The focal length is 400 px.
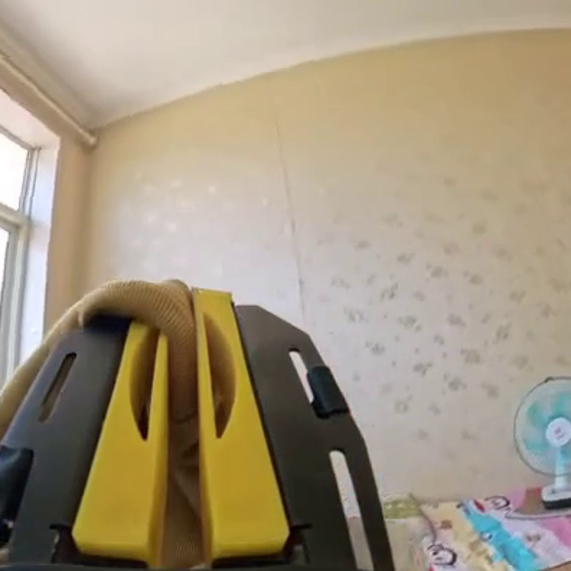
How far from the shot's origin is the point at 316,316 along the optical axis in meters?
2.119

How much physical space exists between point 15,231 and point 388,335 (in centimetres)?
237.5

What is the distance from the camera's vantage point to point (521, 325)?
1.894 m

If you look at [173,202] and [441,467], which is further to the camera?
[173,202]

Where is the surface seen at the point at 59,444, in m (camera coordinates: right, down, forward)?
(-0.041, 0.030, 0.064)

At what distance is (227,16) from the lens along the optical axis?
2.230 m

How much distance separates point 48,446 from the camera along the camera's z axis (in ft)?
0.206

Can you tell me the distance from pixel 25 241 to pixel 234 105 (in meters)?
1.688

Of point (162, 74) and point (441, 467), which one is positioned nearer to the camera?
point (441, 467)

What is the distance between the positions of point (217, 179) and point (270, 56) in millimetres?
974

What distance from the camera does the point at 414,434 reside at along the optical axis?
1864 millimetres

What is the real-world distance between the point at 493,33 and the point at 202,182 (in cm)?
224.8

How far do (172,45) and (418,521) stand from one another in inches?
116.04

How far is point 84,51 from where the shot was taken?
225.3cm

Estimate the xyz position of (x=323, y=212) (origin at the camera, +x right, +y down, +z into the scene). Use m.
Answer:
(0.219, -0.400, 2.266)

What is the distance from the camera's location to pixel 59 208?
7.954 ft

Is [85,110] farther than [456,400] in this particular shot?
Yes

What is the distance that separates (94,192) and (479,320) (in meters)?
2.579

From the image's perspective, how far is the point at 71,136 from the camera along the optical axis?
262.6cm

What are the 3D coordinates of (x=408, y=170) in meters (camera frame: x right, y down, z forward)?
(0.707, -0.630, 2.231)

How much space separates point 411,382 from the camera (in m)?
1.935
